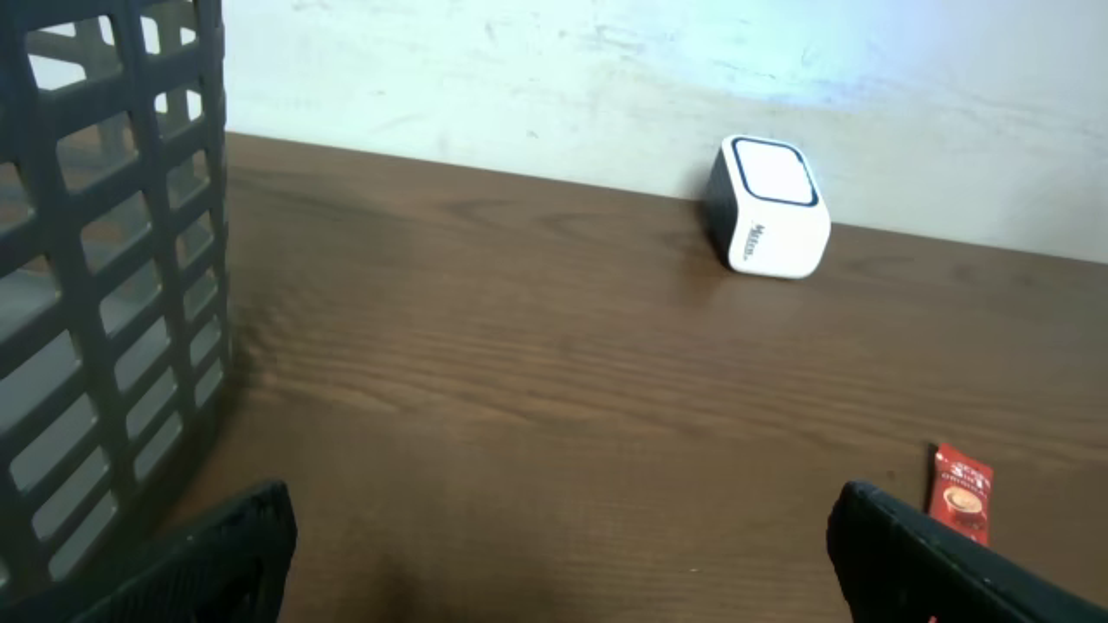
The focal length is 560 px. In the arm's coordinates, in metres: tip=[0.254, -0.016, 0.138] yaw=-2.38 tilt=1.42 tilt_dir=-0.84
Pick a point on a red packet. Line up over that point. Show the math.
Red packet: pixel (959, 487)
Spot straight below the gripper: below the image
Offset right in the image ~ 0.271 m
Offset up in the image ~ 0.154 m
Image right, in the arm's axes = (cos(yaw), sin(yaw)) = (cos(-2.38), sin(-2.38)) = (-0.724, -0.690)
Image up, in the arm's axes = (-sin(yaw), cos(yaw)) = (0.690, -0.724)
Move = offset right * image right + offset up * image up = 0.271 * (-0.724, -0.690) + 0.154 * (0.690, -0.724) = (-0.090, -0.298) m
New position = tip + move = (0.254, -0.016) + (-0.090, -0.298) = (0.164, -0.314) m
Distance to move = sqrt((-0.090)**2 + (-0.298)**2) = 0.311 m
Lined up already (within 0.02 m)? 0.311 >= 0.02, so no
